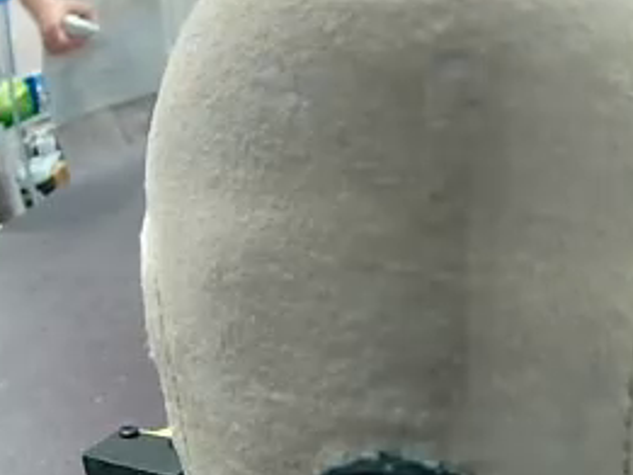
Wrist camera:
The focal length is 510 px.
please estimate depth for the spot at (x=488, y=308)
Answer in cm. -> about 4.6cm
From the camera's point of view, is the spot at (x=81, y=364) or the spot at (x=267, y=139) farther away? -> the spot at (x=81, y=364)
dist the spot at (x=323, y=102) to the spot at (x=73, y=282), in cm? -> about 26.8cm
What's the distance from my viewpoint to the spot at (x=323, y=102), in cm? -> about 4.9cm
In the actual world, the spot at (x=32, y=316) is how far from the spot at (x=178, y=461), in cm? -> about 21.0cm
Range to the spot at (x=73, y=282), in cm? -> about 27.2cm
